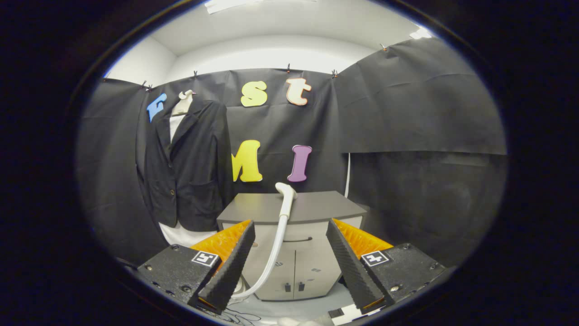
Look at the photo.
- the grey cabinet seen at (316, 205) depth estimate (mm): 563
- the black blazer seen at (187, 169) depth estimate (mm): 451
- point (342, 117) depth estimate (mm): 1021
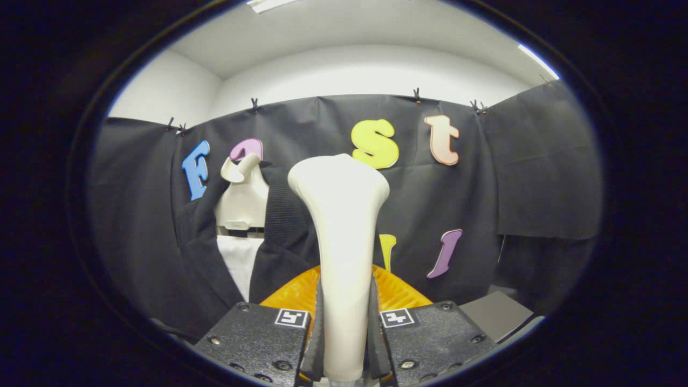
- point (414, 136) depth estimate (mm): 689
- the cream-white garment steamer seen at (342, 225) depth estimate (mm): 115
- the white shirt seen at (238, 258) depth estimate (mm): 211
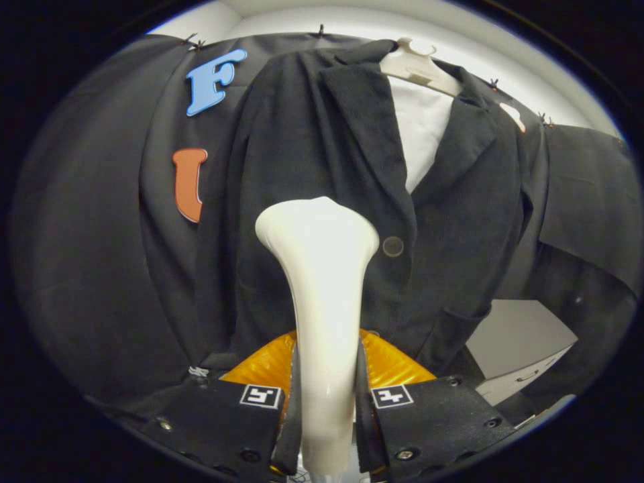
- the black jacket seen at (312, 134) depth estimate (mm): 184
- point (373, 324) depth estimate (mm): 204
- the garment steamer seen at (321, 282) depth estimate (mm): 117
